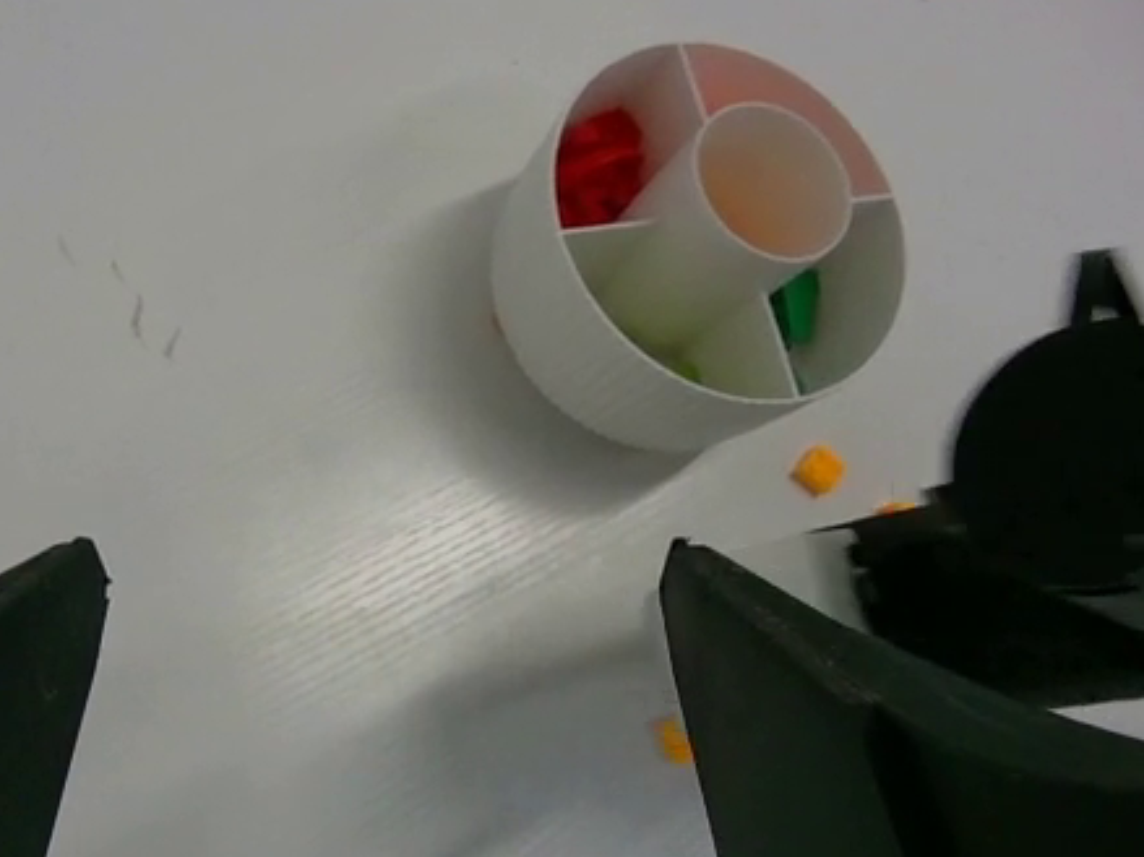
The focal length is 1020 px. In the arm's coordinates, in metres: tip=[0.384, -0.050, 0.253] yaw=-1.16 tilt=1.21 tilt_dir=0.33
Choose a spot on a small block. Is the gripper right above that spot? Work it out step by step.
Small block: at (816, 467)
Going straight down, the gripper lands at: (261, 702)
Gap right in the image ≈ 0.241 m
Gap up in the image ≈ 0.105 m
Image right, in the arm's axes = (cos(yaw), sin(yaw)) = (cos(-1.16), sin(-1.16)) = (0.399, -0.917)
Image up, in the arm's axes = (-sin(yaw), cos(yaw)) = (0.917, 0.399)
Move = gap right · image right + gap up · image up = 0.241 · (0.399, -0.917) + 0.105 · (0.917, 0.399) = (0.192, -0.179) m
Target = tip + move = (0.384, -0.050) + (0.192, -0.179) = (0.576, -0.229) m
Length of the move = √(0.192² + (-0.179)²) = 0.262 m
Lined up (within 0.02 m)? 0.262 ≥ 0.02, so no
